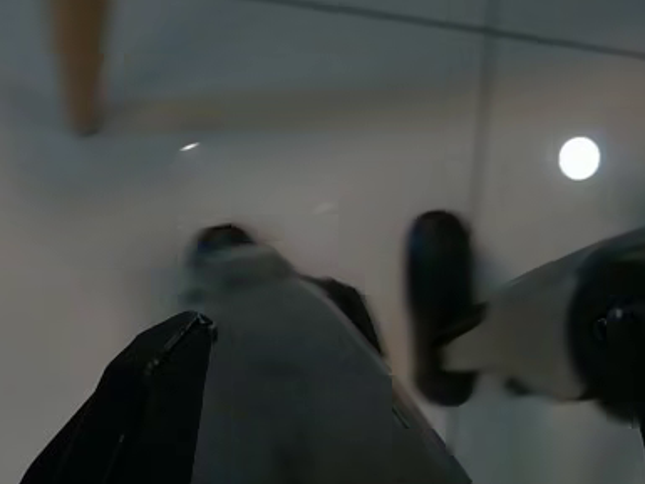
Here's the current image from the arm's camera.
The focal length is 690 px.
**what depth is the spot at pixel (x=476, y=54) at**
Maybe 26.5 in.

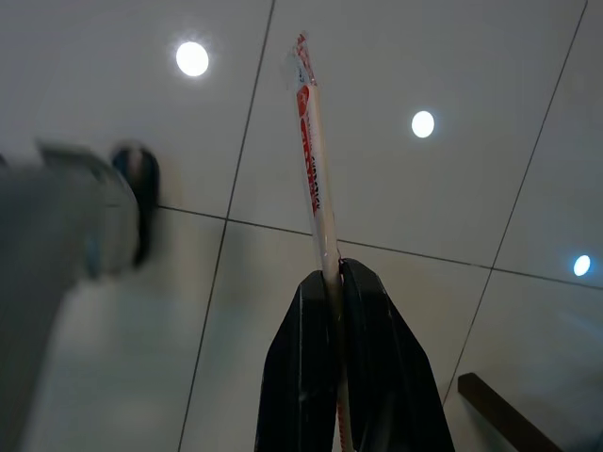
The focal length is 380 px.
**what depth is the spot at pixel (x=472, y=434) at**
Maybe 34.8 in.

